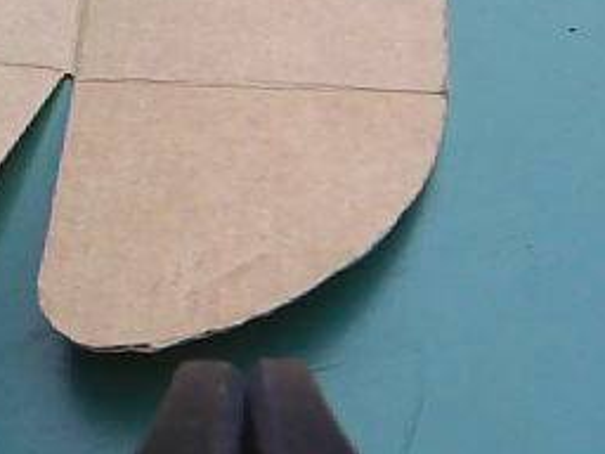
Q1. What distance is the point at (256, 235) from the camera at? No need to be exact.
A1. approximately 0.28m

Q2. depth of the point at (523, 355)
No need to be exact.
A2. approximately 0.27m

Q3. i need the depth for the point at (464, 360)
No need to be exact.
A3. approximately 0.27m

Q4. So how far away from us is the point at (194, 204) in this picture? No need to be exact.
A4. approximately 0.28m

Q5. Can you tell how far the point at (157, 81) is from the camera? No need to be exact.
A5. approximately 0.30m

